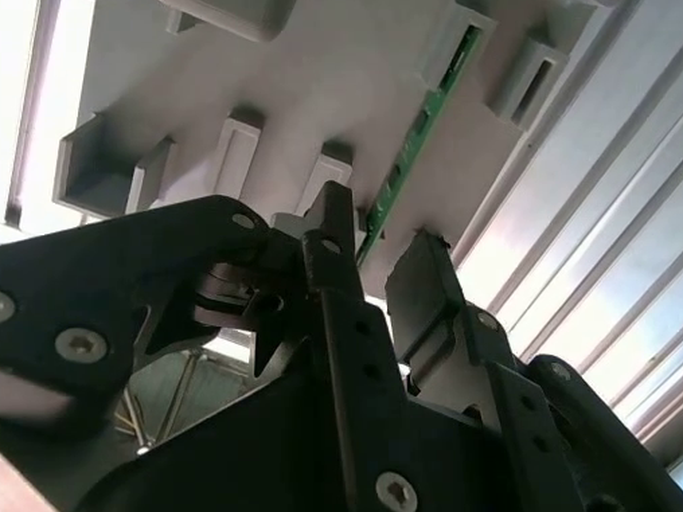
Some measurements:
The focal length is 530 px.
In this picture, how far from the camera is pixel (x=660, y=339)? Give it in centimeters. 33.3 cm.
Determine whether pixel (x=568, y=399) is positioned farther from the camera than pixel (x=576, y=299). Nope.
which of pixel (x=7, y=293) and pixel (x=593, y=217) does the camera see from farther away Pixel (x=593, y=217).
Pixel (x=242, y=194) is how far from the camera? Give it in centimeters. 27.9 cm.
